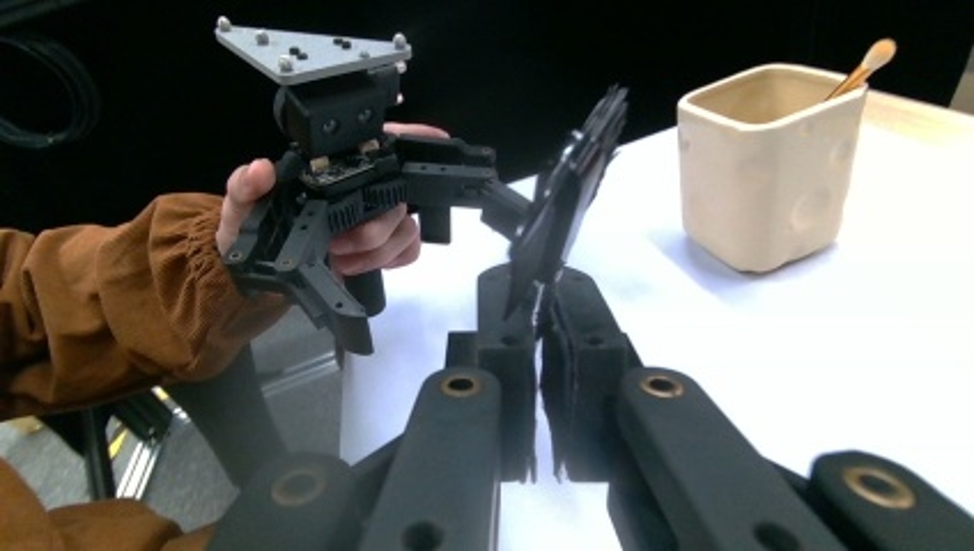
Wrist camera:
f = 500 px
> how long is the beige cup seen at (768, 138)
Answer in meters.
Best guess, 0.138 meters.
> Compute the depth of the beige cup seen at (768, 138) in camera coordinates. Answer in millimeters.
It's roughly 274 millimeters from the lens.
